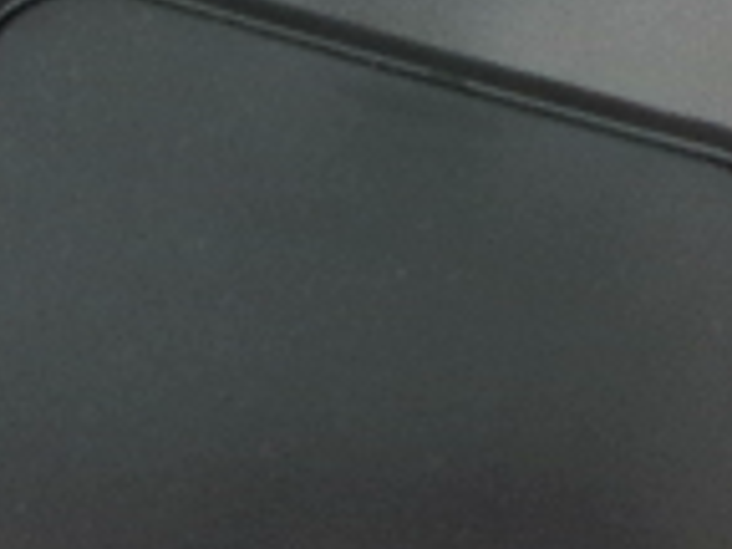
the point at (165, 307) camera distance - 0.190 m
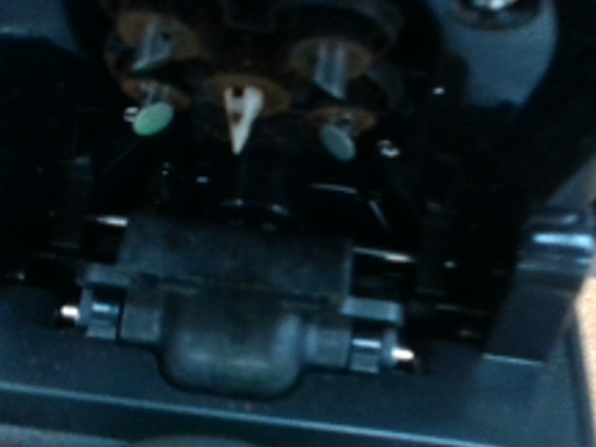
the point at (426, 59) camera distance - 0.100 m
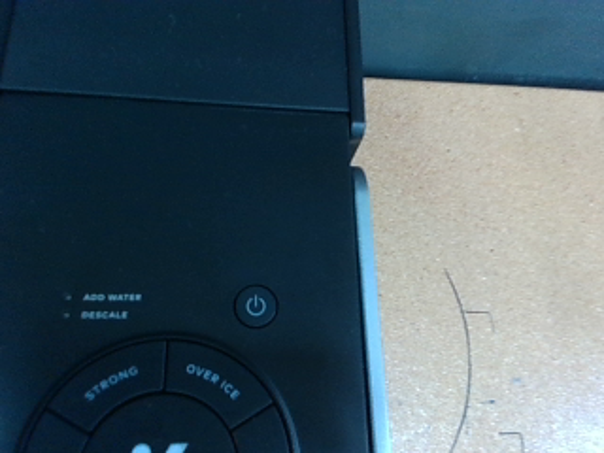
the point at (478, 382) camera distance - 0.480 m
